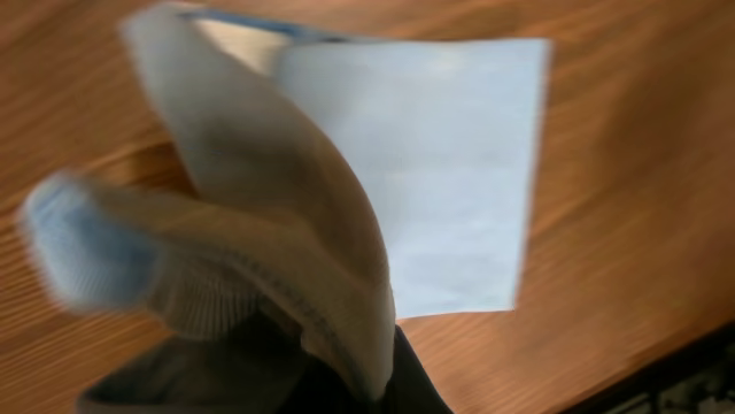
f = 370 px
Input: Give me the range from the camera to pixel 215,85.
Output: 19.7 centimetres
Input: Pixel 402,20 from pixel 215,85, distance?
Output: 11.3 centimetres
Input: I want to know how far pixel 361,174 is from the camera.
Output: 22.6 centimetres
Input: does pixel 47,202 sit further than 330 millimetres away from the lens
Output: no
